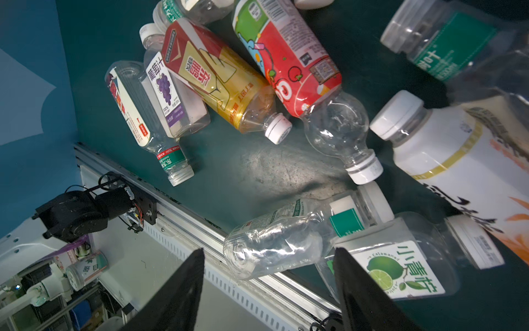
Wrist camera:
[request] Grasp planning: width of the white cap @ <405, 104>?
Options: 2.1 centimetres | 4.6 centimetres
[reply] 2.1 centimetres
